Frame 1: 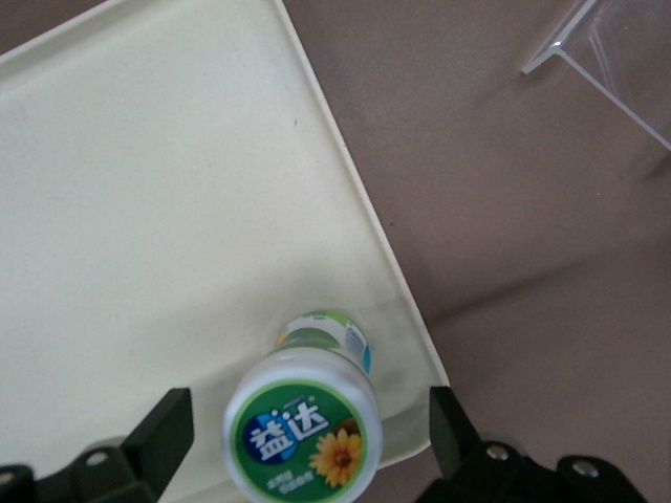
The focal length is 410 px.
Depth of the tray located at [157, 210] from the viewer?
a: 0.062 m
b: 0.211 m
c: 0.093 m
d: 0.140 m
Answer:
b
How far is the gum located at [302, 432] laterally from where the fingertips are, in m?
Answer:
0.003 m to the left.
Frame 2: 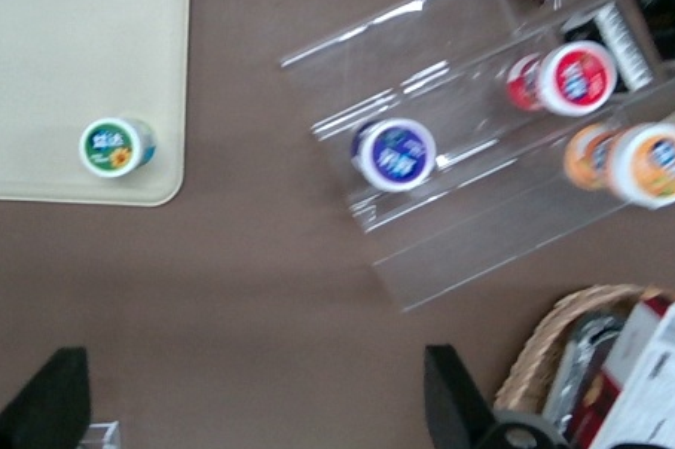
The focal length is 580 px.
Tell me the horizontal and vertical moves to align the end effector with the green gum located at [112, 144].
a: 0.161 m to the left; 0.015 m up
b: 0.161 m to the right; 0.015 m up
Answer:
a
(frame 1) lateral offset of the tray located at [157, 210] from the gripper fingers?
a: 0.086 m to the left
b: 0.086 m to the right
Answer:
a
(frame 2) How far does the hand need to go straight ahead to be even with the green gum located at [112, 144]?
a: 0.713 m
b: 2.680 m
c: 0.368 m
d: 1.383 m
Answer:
c
